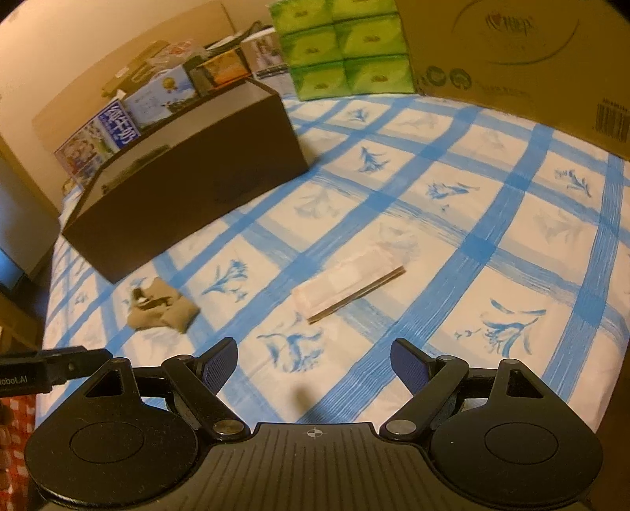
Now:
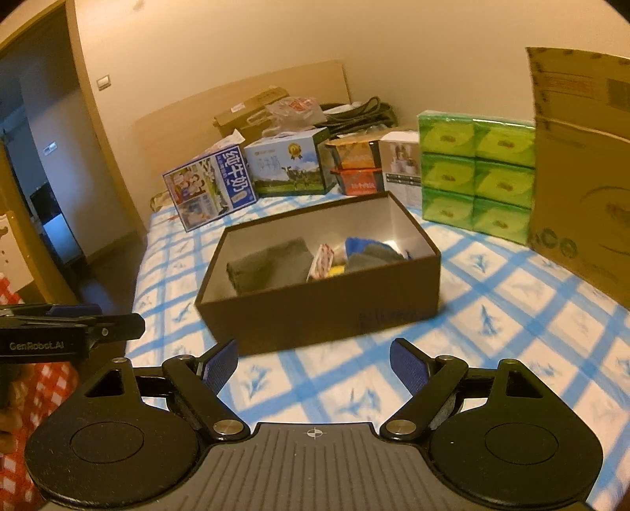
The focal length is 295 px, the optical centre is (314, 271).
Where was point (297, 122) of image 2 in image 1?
[176, 63]
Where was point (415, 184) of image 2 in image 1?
[285, 71]
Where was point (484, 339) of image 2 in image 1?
[367, 174]
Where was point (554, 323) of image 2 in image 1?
[457, 145]
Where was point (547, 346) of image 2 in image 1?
[454, 167]
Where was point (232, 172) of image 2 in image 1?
[118, 126]
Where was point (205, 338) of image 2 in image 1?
[98, 276]
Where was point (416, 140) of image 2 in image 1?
[273, 29]
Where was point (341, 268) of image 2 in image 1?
hidden
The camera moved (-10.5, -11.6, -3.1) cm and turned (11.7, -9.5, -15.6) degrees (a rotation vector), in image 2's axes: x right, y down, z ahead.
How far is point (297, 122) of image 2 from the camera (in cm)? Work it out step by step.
Match in image 1: (176, 63)
Lens distortion: too large to triangulate
Depth ≈ 128.4 cm
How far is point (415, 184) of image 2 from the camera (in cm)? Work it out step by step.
Match in image 1: (285, 71)
Lens distortion: too large to triangulate
Depth ≈ 67.9 cm
